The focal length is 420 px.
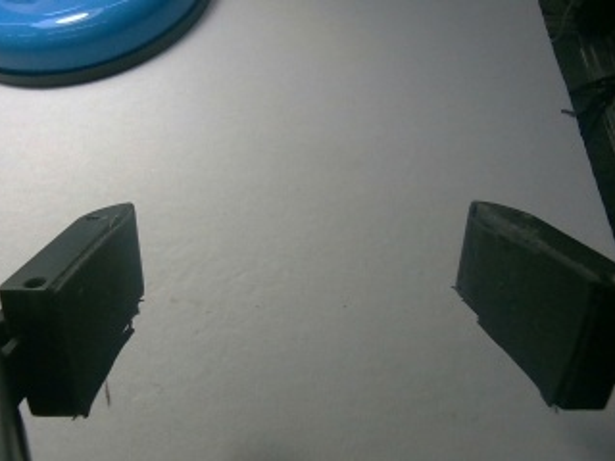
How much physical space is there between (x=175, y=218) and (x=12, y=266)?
0.190 feet

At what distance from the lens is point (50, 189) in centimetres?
14.9

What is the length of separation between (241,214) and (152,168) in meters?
0.041

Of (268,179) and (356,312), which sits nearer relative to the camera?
(356,312)

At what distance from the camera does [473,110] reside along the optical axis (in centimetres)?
17.0

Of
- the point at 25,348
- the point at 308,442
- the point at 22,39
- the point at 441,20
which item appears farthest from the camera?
the point at 441,20

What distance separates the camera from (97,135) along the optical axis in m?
0.162

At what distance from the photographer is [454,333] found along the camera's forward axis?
0.126 m

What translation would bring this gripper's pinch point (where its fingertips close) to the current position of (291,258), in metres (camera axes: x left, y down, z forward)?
(0.004, 0.001, 0.024)

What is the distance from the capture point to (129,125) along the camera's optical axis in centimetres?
16.5

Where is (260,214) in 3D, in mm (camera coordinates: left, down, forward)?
(17, -6, 145)

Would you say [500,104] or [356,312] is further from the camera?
[500,104]

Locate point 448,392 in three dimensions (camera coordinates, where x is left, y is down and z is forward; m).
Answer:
(-0.038, 0.044, 0.117)

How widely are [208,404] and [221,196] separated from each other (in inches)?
2.75

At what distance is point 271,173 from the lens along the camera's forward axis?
0.504 feet

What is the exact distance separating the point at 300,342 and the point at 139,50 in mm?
147

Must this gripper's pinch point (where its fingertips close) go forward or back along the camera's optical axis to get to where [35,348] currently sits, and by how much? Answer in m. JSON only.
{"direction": "back", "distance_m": 0.051}

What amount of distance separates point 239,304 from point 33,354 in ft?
0.230

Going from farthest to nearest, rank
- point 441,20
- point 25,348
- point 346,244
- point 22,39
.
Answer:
point 441,20
point 22,39
point 346,244
point 25,348

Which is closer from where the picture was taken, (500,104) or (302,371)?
(302,371)

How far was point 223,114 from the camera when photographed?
16.8 centimetres

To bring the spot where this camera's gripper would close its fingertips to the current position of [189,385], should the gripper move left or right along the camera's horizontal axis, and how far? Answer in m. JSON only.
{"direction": "left", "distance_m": 0.032}

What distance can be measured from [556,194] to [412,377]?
3.27 inches

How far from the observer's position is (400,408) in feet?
0.377

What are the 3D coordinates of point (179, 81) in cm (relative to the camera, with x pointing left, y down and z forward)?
(5.6, -6.5, 17.8)

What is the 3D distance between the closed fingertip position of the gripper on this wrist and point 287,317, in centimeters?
2.3

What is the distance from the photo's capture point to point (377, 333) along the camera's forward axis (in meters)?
0.125
